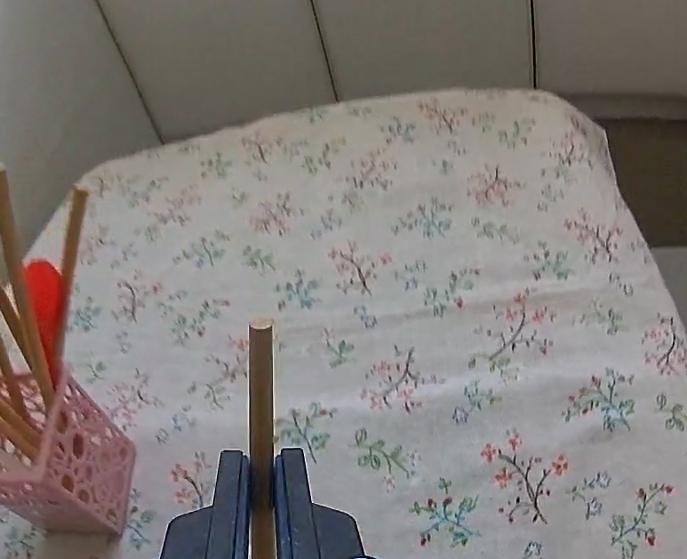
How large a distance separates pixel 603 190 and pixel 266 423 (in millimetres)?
437

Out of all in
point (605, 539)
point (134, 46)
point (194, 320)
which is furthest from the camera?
point (134, 46)

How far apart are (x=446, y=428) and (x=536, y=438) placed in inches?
2.30

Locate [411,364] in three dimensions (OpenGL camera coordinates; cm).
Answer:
(4.8, -5.8, -37.5)

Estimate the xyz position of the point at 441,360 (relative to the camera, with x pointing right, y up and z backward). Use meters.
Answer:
(0.069, -0.055, -0.373)

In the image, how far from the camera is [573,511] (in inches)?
11.04

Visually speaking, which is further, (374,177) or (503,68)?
(503,68)

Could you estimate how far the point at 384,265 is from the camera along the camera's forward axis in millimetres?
444

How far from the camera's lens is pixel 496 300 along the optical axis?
397mm

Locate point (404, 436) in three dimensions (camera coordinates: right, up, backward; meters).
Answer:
(0.040, -0.098, -0.333)

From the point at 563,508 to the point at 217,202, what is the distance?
1.385ft

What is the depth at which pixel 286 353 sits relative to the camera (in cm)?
40.0

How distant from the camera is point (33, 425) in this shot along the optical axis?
299mm

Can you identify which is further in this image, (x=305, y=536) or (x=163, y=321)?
(x=163, y=321)

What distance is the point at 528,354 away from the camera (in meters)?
0.360

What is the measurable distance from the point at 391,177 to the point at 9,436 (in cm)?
39.0

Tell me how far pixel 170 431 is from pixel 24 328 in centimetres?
14.9

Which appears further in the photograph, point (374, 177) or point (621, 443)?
point (374, 177)

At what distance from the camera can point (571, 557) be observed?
10.32 inches

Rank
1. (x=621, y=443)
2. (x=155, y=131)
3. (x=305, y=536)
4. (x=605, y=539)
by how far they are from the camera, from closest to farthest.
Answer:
(x=305, y=536) → (x=605, y=539) → (x=621, y=443) → (x=155, y=131)

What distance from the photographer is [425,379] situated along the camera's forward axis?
0.365 m

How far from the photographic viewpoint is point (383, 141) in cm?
55.0

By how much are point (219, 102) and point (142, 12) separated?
25.3 cm
